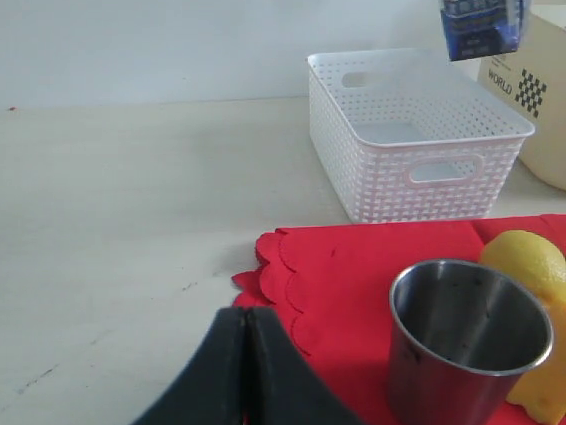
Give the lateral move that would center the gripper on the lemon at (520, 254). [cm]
Right 18.1 centimetres.
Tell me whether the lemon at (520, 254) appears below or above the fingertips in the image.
Above.
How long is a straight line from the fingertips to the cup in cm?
21.8 centimetres.
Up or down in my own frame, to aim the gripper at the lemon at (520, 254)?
Down.
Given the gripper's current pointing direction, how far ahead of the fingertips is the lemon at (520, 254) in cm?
19.7 centimetres.
